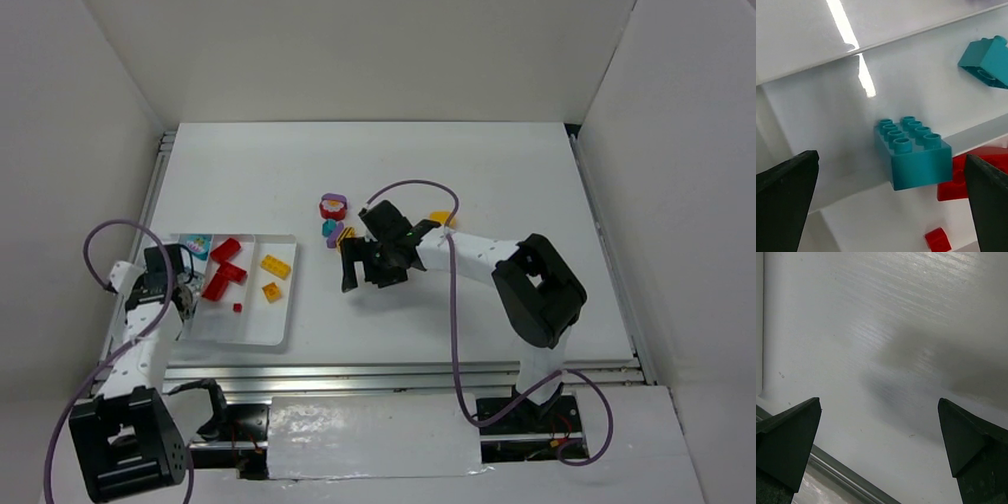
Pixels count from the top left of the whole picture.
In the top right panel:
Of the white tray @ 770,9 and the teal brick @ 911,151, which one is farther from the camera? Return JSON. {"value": "white tray"}
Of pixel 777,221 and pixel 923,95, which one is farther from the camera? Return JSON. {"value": "pixel 923,95"}
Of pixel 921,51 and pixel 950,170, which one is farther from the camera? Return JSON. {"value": "pixel 921,51"}
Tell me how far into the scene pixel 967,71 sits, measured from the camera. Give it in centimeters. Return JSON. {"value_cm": 19.2}
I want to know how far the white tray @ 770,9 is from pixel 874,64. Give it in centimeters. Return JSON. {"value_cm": 6.9}
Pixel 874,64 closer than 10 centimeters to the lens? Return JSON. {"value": false}
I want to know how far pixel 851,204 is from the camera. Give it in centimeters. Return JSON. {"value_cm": 20.1}
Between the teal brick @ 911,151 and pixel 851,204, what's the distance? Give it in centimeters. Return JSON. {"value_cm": 8.8}
